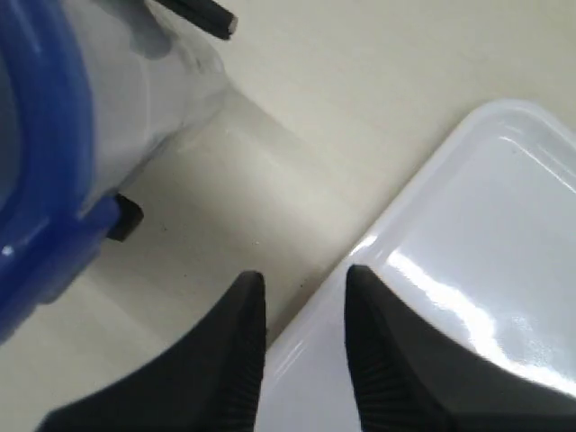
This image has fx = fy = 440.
proximity winner the lid at (36, 180) vs the spot at pixel (414, 125) ... lid at (36, 180)
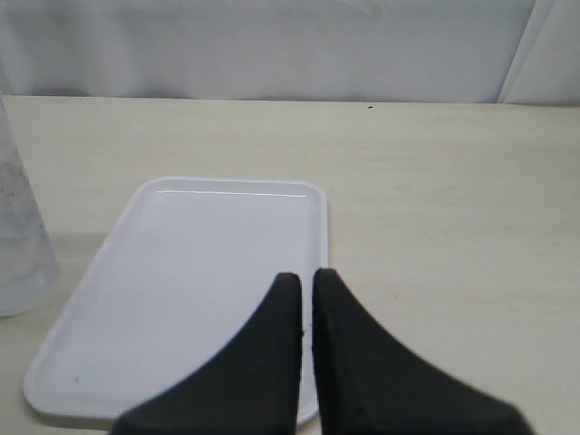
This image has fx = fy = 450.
proximity winner the tray at (182, 273) vs the spot at pixel (175, 364) ... spot at pixel (175, 364)
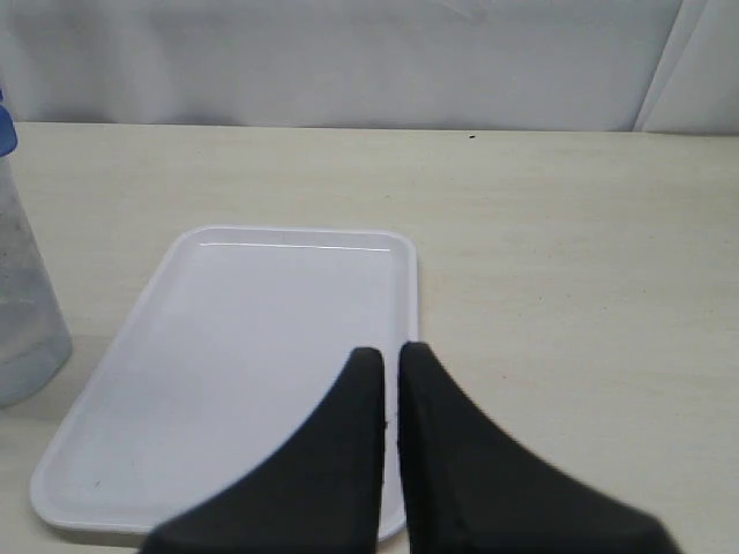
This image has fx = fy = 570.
proximity winner the spot at pixel (21, 506) vs the tray at (230, 346) ... spot at pixel (21, 506)
